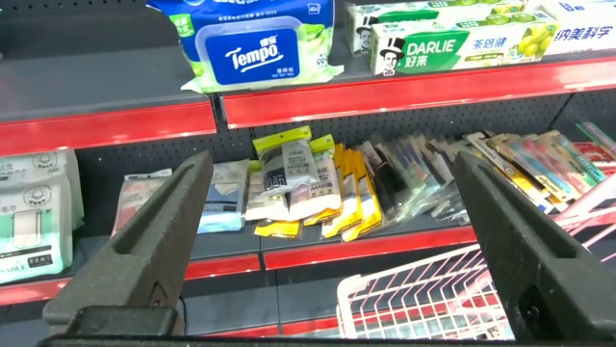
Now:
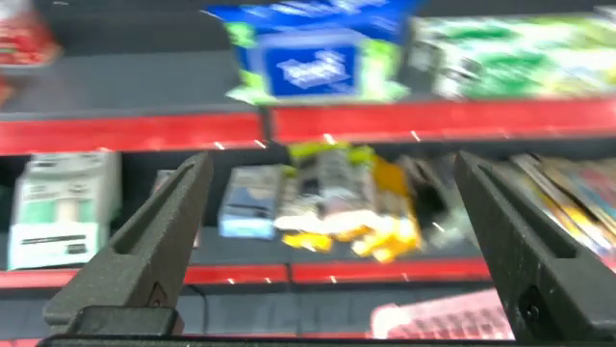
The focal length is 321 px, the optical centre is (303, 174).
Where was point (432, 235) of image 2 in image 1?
[394, 213]
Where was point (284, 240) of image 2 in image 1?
[254, 231]
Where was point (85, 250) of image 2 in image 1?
[51, 261]
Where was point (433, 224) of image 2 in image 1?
[397, 203]
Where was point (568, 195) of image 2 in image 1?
[515, 166]
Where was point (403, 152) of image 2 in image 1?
[364, 138]
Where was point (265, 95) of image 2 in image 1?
[213, 84]
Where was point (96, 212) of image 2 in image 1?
[59, 221]
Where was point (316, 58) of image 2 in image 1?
[258, 44]
